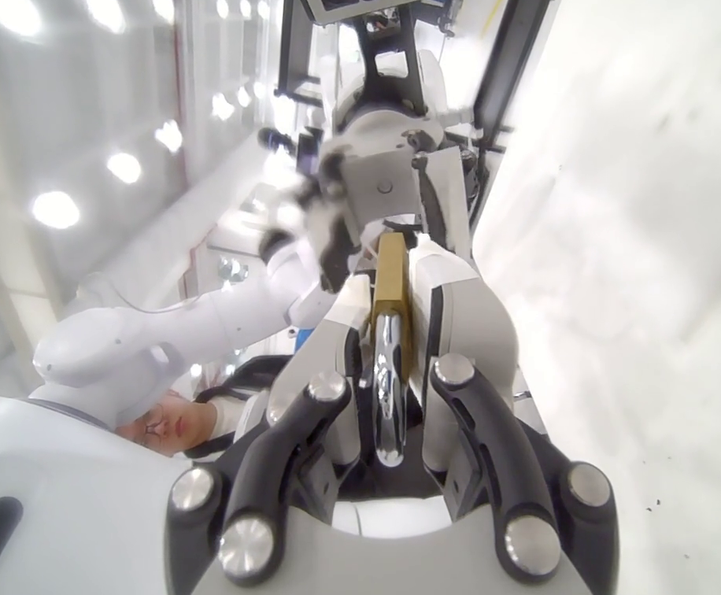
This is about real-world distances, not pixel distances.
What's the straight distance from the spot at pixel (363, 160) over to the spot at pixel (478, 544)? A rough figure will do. 187 millimetres.
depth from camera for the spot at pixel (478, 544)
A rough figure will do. 59 millimetres.
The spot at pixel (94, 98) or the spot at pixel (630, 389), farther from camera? The spot at pixel (94, 98).
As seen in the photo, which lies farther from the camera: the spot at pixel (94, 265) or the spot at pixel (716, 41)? The spot at pixel (94, 265).
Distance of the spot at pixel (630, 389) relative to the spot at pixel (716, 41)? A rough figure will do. 225 millimetres.
